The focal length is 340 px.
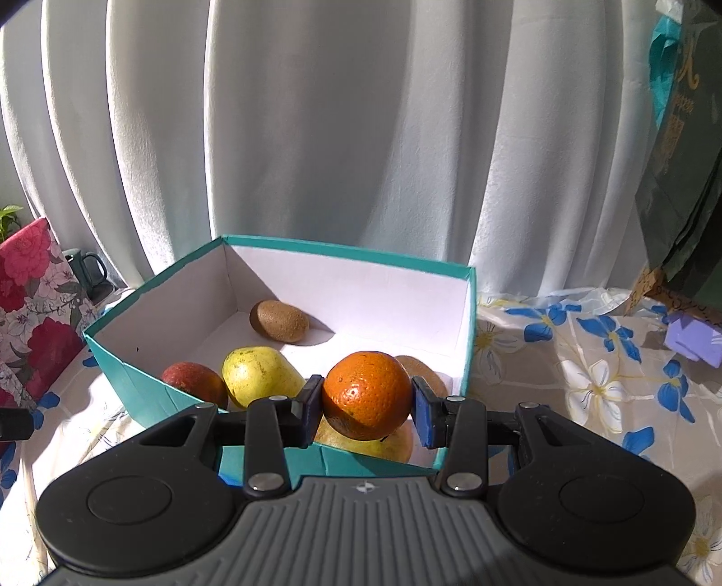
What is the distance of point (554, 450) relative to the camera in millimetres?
61

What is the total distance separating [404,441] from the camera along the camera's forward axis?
0.691ft

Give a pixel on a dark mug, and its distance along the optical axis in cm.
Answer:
[85,270], 44.5 cm

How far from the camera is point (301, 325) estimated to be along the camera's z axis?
361mm

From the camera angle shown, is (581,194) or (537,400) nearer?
(537,400)

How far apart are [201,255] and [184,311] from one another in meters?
0.065

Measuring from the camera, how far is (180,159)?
1.147 feet

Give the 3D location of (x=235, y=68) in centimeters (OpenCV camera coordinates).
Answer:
(-14.1, -25.5, 27.9)

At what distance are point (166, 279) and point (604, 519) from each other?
14.31 inches

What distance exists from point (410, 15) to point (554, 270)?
382 millimetres

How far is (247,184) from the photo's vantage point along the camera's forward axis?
1.208ft

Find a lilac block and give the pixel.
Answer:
(695,340)

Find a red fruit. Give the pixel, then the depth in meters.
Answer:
[195,383], 0.239 meters

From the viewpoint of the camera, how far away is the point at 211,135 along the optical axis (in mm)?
317

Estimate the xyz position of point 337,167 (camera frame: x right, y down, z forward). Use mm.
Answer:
(-33, -161, 377)

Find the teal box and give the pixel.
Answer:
(149,383)

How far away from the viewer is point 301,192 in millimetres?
390

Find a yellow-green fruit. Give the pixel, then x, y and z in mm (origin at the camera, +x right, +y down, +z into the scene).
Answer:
[259,376], at (-82, 57, 250)

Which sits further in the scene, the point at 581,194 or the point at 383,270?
the point at 581,194

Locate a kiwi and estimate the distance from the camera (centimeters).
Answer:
(279, 320), 35.5 centimeters

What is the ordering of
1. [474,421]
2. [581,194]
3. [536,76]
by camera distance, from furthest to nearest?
[581,194] → [536,76] → [474,421]

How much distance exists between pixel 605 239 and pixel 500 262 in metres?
0.171

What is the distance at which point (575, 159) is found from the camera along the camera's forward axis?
1.062ft
